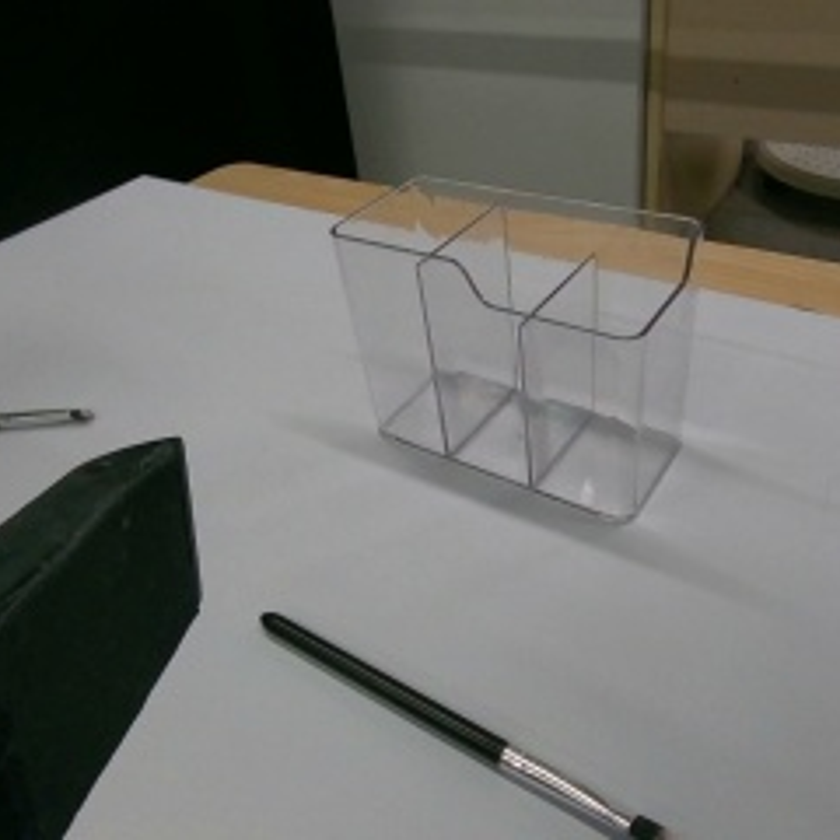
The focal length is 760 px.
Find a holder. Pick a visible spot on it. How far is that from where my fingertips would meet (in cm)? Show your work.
Where the fingertips would meet: at (531, 464), depth ≈ 11.2 cm
Holder: at (519, 351), depth ≈ 26.6 cm
Forward = object depth - fingertip depth = 26.6 - 11.2 = 15.4 cm
Right of the fingertips ≈ 0.8 cm
Down from the fingertips ≈ -3.0 cm
Straight-line distance = √(forward² + right² + down²) = √(15.4² + 0.8² + (-3.0)²) = 15.7 cm
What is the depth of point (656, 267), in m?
0.282
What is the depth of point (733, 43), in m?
1.300
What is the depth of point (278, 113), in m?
1.625
